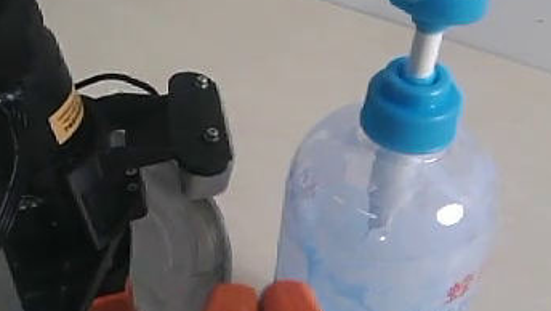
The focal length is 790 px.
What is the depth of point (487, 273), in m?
0.507
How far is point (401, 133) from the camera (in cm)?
28.9
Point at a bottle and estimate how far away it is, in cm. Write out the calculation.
Position in the image: (388, 236)
Endpoints: (291, 164), (496, 192)
Span in pixels = √((496 - 291)² + (192 - 164)²) = 207 px
Real span ≈ 8.2 cm
Depth = focal length · real span / span in pixels = 790 · 8.2 / 207 = 31.3 cm
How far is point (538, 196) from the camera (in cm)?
56.4
